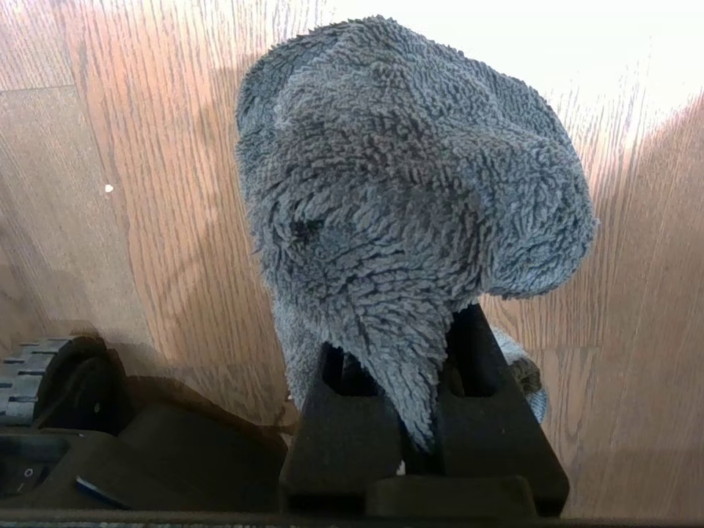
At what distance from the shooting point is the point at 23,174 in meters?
0.46

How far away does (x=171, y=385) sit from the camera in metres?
0.55

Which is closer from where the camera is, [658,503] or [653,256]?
[653,256]

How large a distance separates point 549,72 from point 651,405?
0.41 meters

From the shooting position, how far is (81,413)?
0.47 metres

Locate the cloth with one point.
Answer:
(402,184)

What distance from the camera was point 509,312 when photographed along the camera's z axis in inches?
20.12

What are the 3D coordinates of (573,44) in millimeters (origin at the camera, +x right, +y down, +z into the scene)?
(191, -190, 405)

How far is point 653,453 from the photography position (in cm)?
58.5

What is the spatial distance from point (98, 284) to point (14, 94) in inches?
7.62

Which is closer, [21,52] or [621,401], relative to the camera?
[21,52]

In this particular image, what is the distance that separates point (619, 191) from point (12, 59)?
570mm

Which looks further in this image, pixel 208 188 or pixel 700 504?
pixel 700 504

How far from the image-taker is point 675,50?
40.6 centimetres

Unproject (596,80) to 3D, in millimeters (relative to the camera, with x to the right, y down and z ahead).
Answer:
(218, -163, 416)

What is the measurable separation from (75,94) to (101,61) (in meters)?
0.04

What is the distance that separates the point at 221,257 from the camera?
1.598 ft

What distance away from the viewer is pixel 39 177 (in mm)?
457
